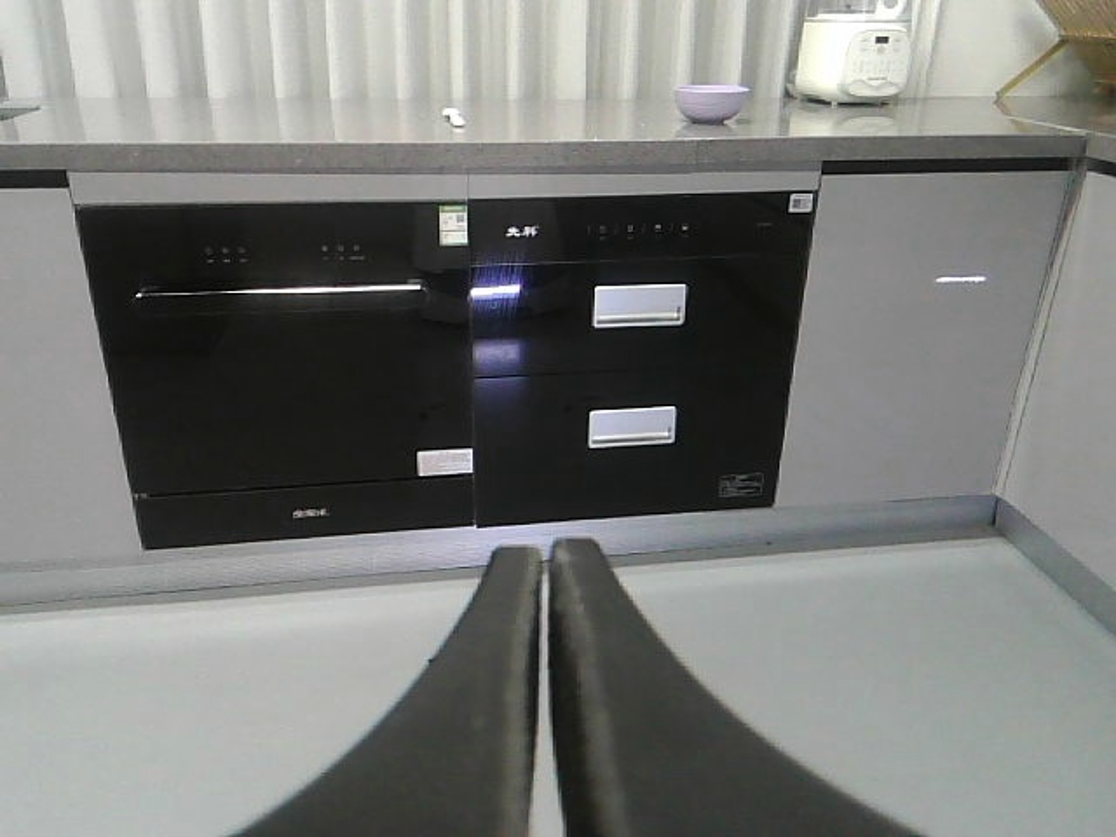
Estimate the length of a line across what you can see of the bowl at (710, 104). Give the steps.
Physical size ≈ 11.4 cm
Edges: (677, 104), (743, 104)
Apparent size = 743 − 677 = 66 px
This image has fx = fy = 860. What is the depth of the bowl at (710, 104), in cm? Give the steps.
Depth = focal length × physical size ÷ apparent size = 860 × 11.4 ÷ 66 = 148.5 cm
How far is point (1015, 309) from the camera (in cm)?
160.5
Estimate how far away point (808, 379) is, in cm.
160.8
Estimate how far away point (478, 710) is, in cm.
7.7
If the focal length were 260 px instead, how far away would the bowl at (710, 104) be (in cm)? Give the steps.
Depth = focal length × physical size ÷ apparent size = 260 × 11.4 ÷ 66 = 44.9 cm
